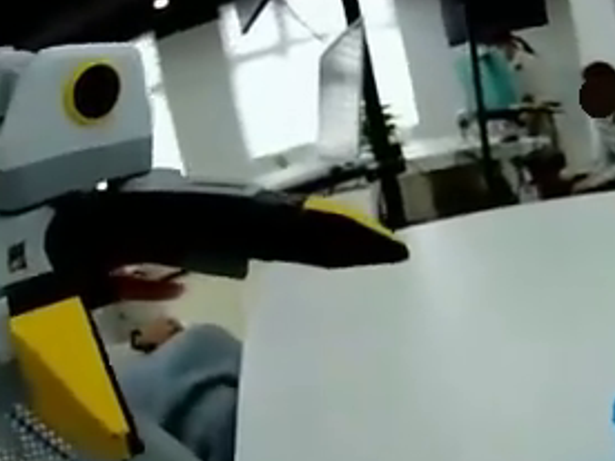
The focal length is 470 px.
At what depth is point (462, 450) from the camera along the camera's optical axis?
21.6 cm

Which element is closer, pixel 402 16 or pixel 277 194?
pixel 277 194

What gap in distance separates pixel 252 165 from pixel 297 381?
13.474ft

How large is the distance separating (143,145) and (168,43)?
453.5cm

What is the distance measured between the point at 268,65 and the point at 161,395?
3.902 meters

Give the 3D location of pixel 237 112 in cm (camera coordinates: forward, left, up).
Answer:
(428.3, 68.5, 111.8)

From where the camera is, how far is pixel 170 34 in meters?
4.132

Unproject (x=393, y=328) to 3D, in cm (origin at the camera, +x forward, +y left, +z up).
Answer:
(38.8, -7.3, -8.3)

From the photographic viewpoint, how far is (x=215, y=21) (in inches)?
163.09

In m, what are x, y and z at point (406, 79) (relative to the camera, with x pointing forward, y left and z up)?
(4.311, -0.839, 1.490)

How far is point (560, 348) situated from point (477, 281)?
6.34 inches

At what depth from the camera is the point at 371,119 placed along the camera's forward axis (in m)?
0.899

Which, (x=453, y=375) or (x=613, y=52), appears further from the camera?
(x=613, y=52)

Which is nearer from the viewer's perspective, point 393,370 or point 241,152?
point 393,370

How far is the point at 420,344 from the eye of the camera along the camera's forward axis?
13.70 inches

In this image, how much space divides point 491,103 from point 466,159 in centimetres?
35.2

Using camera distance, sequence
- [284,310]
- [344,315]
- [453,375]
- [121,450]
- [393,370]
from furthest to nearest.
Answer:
[284,310], [344,315], [393,370], [453,375], [121,450]

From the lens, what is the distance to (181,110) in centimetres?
425.7

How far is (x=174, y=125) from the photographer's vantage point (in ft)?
14.011

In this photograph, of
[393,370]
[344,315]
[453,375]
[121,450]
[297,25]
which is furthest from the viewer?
[297,25]

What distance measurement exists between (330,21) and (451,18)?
102.06 inches

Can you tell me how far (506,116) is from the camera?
1775mm

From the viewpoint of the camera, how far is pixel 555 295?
1.214 feet
